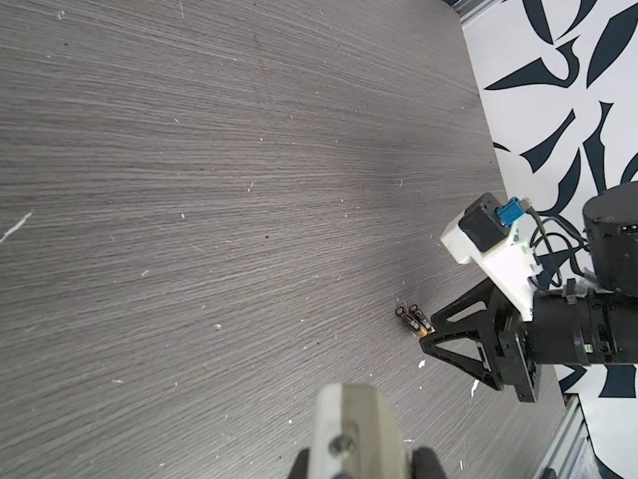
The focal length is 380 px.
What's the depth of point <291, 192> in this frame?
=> Roughly 0.327 m.
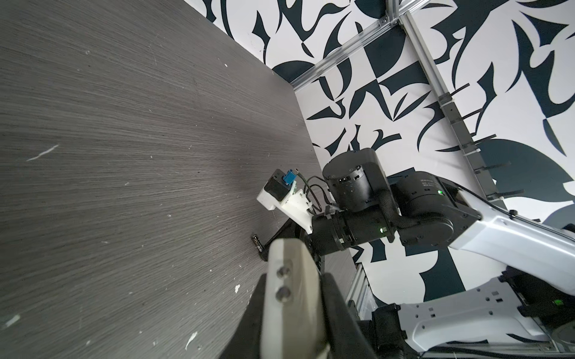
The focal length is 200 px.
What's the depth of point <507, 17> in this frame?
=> Roughly 0.576 m.
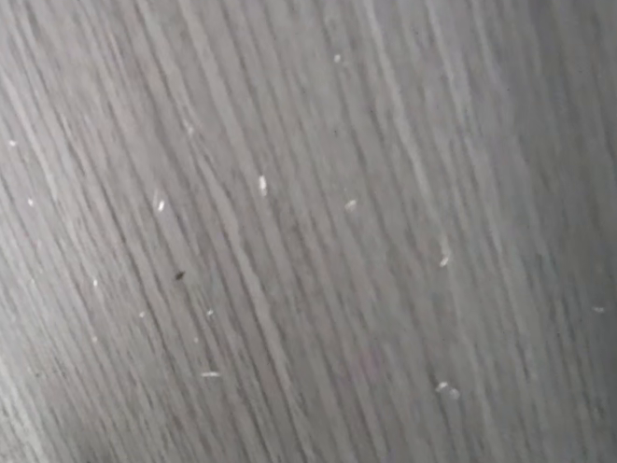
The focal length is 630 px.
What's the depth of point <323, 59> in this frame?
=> Roughly 0.126 m.
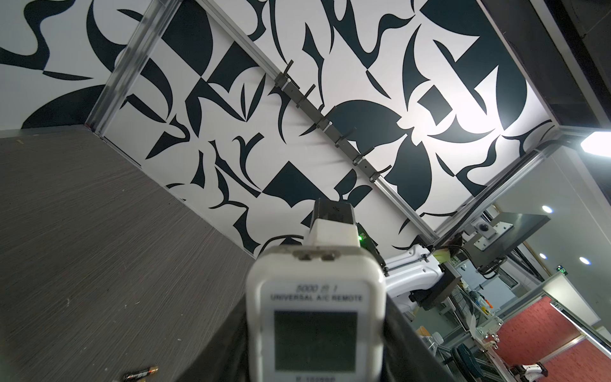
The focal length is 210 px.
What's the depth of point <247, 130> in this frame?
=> Roughly 0.639 m.
